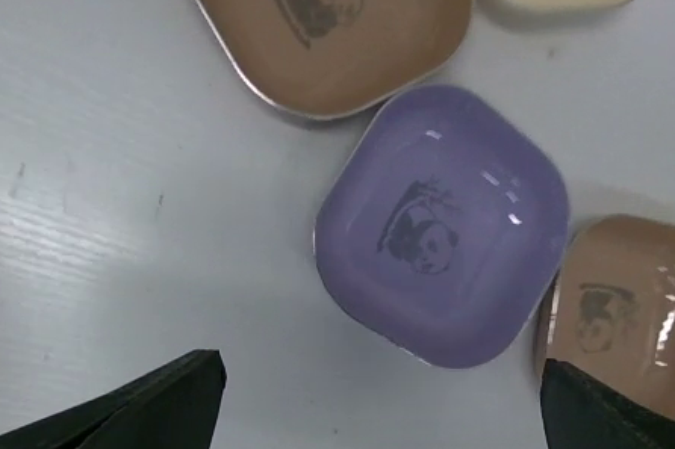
Looking at the purple plate located at column 439, row 233, you'd find the gripper off to the left in this shot.
To line up with the gripper, the brown plate located at column 329, row 21 should be shifted sideways, as seen in the image, to the right.
Sliding the purple plate located at column 439, row 233 over to the brown plate located at column 329, row 21 would move it in the image in this vertical direction: up.
